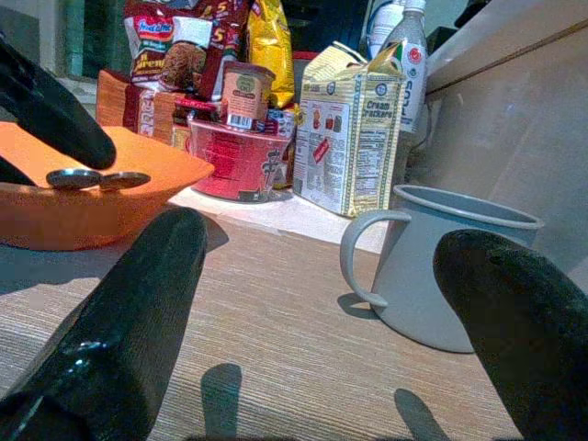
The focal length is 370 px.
Q: the depth at point 401,81 (mm)?
A: 445 millimetres
Q: depth from camera for point 6,301
Give it in mm.
A: 178 millimetres
Q: depth of point 221,226 relative to point 424,375, how much more
Give it in mm.
A: 163 millimetres
Q: What's the camera's distance to point 543,407 (mm)?
A: 70 millimetres
Q: Is point 572,120 less than 500 millimetres away from where the picture was taken? Answer yes or no.
A: Yes
Q: Distance between point 401,81 and point 221,226 please
Give it in mm.
A: 279 millimetres
Q: camera to point 416,353 distance pls
Give it in mm.
A: 200 millimetres
